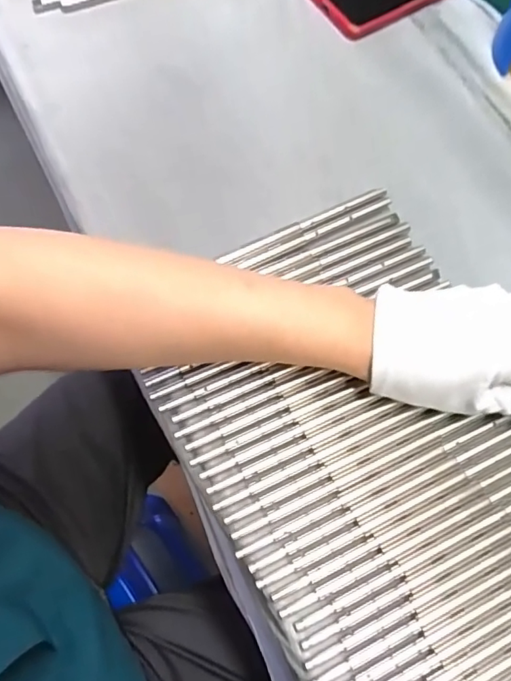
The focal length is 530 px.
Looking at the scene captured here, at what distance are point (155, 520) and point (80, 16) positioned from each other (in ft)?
2.253

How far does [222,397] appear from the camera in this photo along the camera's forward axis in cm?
34.0

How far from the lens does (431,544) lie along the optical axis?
296mm

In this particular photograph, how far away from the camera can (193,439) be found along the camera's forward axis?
0.328 metres

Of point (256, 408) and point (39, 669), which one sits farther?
point (256, 408)

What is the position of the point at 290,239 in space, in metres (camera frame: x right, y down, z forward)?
(0.025, -0.066, 0.395)

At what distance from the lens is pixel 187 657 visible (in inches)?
16.83

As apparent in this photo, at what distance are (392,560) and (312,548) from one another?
1.86 inches

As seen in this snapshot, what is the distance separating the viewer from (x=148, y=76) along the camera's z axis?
1.510 feet

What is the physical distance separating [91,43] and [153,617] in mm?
492

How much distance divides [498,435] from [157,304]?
22.3 centimetres

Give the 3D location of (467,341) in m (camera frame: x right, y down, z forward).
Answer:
(0.122, 0.003, 0.311)

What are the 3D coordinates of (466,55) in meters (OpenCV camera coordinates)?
(0.172, -0.223, 0.480)

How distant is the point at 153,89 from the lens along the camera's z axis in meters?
0.454

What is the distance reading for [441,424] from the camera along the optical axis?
331 mm

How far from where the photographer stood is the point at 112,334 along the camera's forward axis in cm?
28.9

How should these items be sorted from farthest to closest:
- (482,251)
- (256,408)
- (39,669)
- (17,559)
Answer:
(482,251)
(256,408)
(17,559)
(39,669)

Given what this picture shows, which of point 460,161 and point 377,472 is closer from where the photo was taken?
point 377,472

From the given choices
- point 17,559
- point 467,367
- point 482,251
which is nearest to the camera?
point 17,559

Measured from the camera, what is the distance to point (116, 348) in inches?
11.65

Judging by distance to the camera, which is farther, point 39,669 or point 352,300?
point 352,300

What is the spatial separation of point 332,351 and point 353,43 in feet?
0.984

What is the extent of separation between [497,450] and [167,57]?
389 mm
